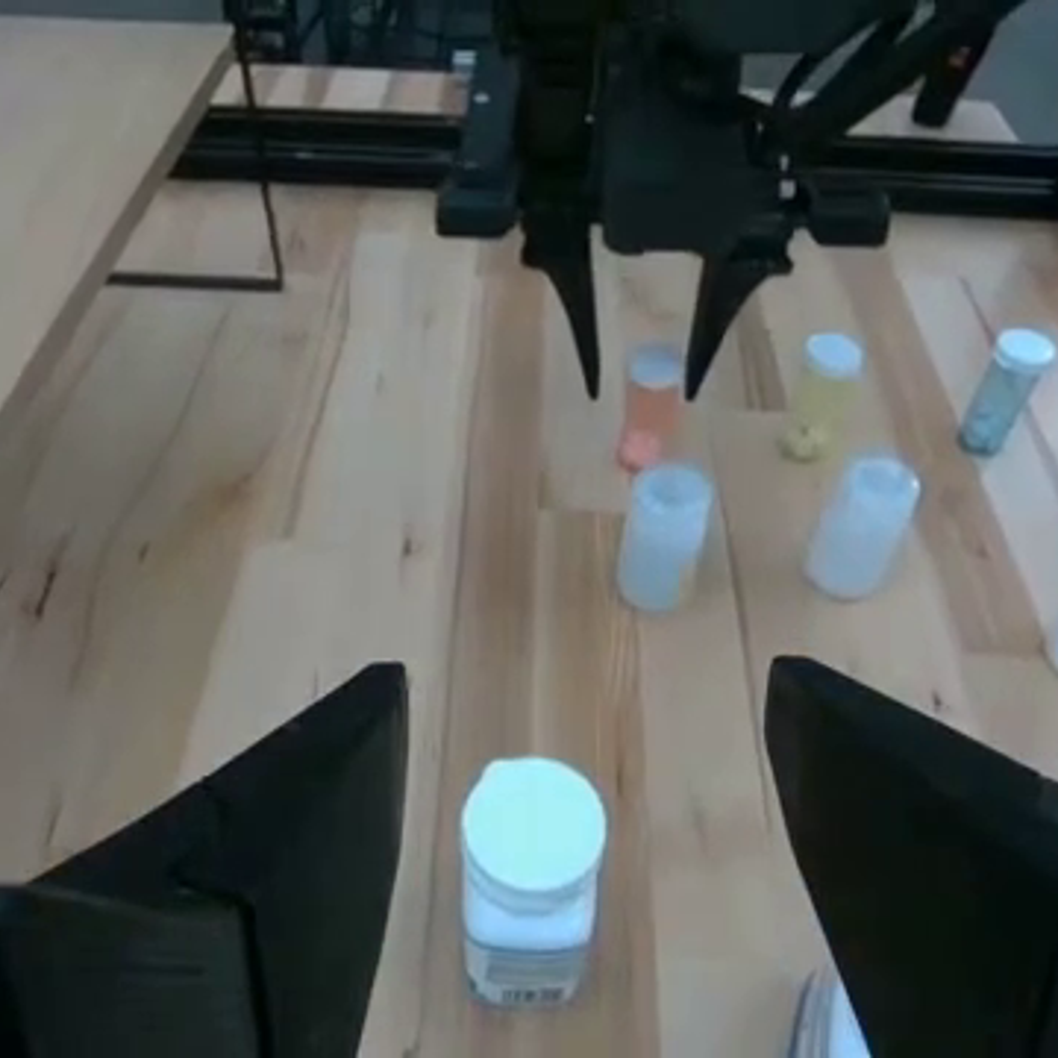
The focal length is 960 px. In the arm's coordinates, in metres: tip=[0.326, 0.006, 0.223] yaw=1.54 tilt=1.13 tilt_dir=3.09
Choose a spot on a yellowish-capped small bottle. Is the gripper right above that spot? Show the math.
Yellowish-capped small bottle: pixel (827, 365)
Spot straight below the gripper: below the picture
Offset right in the picture ≈ 0.145 m
Offset up in the picture ≈ 0.302 m
Picture right, in the arm's axes = (cos(yaw), sin(yaw)) = (cos(1.54), sin(1.54)) = (0.031, 1.000)
Picture up, in the arm's axes = (-sin(yaw), cos(yaw)) = (-1.000, 0.031)
Move = offset right * picture right + offset up * picture up = 0.145 * (0.031, 1.000) + 0.302 * (-1.000, 0.031) = (-0.298, 0.154) m
New position = tip + move = (0.326, 0.006) + (-0.298, 0.154) = (0.028, 0.160) m
Length of the move = sqrt((-0.298)^2 + 0.154^2) = 0.335 m
Lined up (within 0.02 m)? 0.335 >= 0.02, so no
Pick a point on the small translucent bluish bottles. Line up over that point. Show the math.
Small translucent bluish bottles: pixel (862, 527)
Spot straight below the gripper: below the picture
Offset right in the picture ≈ 0.143 m
Offset up in the picture ≈ 0.215 m
Picture right, in the arm's axes = (cos(yaw), sin(yaw)) = (cos(1.54), sin(1.54)) = (0.031, 1.000)
Picture up, in the arm's axes = (-sin(yaw), cos(yaw)) = (-1.000, 0.031)
Move = offset right * picture right + offset up * picture up = 0.143 * (0.031, 1.000) + 0.215 * (-1.000, 0.031) = (-0.211, 0.150) m
New position = tip + move = (0.326, 0.006) + (-0.211, 0.150) = (0.115, 0.156) m
Length of the move = sqrt((-0.211)^2 + 0.150^2) = 0.259 m
Already lined up (within 0.02 m)? 0.259 >= 0.02, so no
